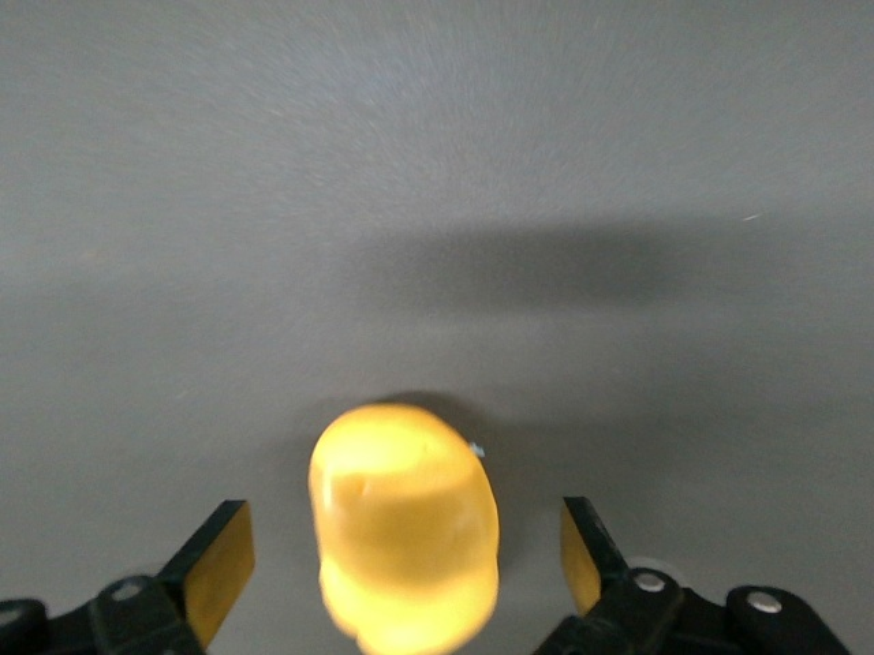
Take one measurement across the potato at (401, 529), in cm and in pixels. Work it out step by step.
True size ≈ 6.4 cm
Edge pixels: (316, 529), (499, 529)
Size in the image = 499 - 316 = 183 px
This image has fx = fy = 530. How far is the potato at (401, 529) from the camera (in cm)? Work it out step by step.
Depth = focal length * true size / size in the image = 530 * 6.4 / 183 = 18.5 cm
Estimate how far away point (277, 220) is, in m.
0.189
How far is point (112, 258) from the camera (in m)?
0.197
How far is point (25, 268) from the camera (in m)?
0.200
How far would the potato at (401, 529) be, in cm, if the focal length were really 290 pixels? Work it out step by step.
Depth = focal length * true size / size in the image = 290 * 6.4 / 183 = 10.1 cm
